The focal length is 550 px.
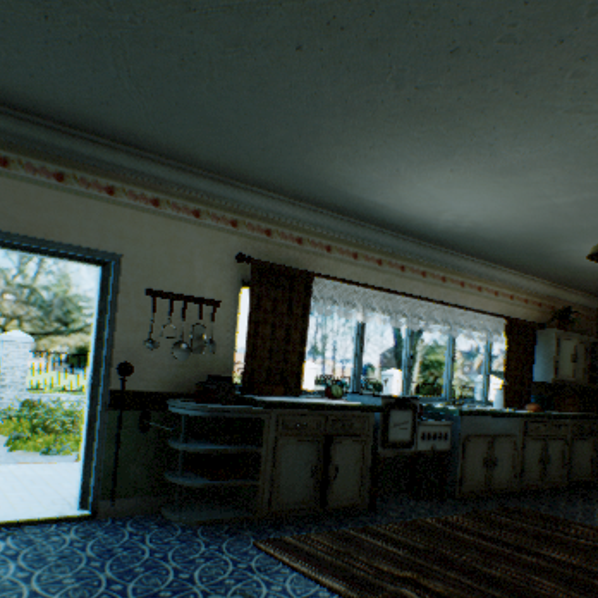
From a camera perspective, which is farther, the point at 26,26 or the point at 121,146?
the point at 121,146

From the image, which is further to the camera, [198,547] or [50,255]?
[50,255]

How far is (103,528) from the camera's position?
4397mm

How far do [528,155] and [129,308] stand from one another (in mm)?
3523

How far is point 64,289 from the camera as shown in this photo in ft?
231

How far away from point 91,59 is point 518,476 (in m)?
6.73

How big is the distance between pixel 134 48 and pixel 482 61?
6.51ft

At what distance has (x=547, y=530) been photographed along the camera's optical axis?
5.18 meters

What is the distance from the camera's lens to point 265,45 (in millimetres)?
3249

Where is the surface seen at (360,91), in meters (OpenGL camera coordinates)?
(0.40, 1.28, -3.63)

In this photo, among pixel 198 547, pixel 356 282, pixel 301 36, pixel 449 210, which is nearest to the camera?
pixel 301 36

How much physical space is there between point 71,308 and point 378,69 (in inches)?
2891

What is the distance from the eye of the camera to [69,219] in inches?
187

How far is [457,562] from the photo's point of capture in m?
3.96

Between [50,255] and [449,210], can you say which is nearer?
[50,255]

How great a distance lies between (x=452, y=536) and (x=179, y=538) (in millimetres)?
2434

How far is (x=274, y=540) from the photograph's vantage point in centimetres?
431

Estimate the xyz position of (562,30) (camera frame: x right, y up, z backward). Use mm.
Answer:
(1310, 1304, -2827)

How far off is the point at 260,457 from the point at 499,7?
372cm

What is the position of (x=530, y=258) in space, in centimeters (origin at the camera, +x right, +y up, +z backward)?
(314, 51, -742)

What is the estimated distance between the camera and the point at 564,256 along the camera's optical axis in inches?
281

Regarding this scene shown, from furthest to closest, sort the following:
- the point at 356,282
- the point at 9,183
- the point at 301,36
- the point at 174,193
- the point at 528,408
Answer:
1. the point at 528,408
2. the point at 356,282
3. the point at 174,193
4. the point at 9,183
5. the point at 301,36

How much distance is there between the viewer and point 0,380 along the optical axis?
1693 cm
